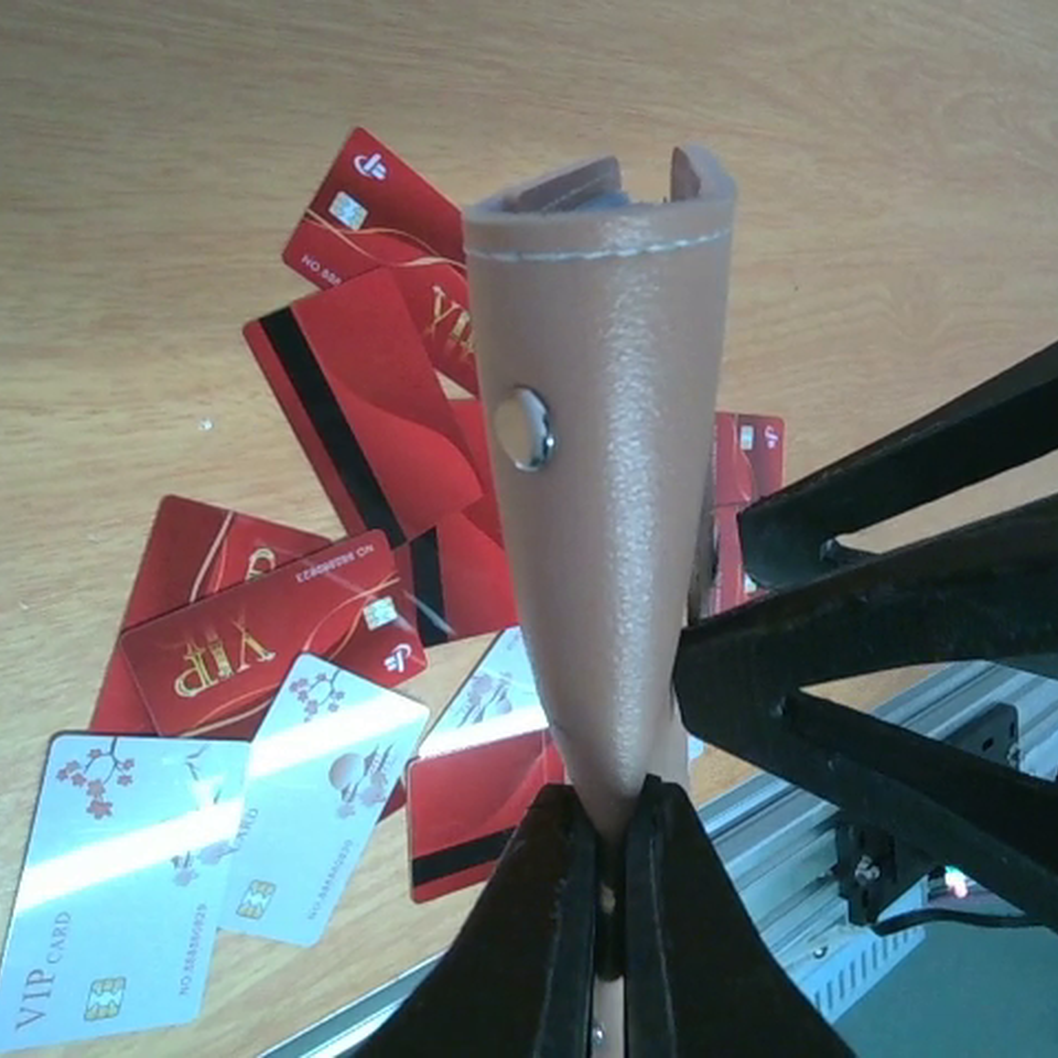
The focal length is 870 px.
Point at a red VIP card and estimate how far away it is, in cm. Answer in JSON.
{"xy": [206, 662], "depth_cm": 25.6}
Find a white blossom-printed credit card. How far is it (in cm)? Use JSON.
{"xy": [109, 948], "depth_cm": 24.4}
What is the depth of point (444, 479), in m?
0.304
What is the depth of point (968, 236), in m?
0.530
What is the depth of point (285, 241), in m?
0.264
